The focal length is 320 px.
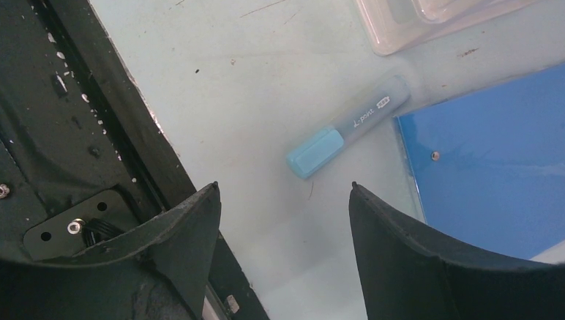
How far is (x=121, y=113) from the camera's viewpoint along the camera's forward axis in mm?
233

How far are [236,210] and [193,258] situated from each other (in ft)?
0.464

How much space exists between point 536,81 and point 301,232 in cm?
25.7

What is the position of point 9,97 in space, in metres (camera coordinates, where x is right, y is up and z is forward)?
(-0.187, 0.043, 0.216)

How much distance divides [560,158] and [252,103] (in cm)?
29.2

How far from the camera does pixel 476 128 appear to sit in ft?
0.875

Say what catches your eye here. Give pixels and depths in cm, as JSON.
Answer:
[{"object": "blue plastic folder", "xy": [501, 155], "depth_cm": 27.3}, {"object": "pale blue highlighter", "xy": [348, 129], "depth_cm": 24.8}]

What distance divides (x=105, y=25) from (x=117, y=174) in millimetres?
108

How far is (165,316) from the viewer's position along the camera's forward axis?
8.3 cm

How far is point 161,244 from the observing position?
0.267ft

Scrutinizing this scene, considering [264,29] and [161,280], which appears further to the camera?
[264,29]

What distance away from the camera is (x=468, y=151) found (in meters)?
0.264

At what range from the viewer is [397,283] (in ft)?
0.283

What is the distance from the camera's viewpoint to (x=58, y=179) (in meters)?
0.221

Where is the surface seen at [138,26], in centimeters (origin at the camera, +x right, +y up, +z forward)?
(-10.6, 9.8, 23.2)

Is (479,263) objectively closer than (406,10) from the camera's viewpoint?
Yes

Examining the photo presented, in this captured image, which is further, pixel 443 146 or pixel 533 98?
pixel 533 98

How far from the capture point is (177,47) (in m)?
0.237
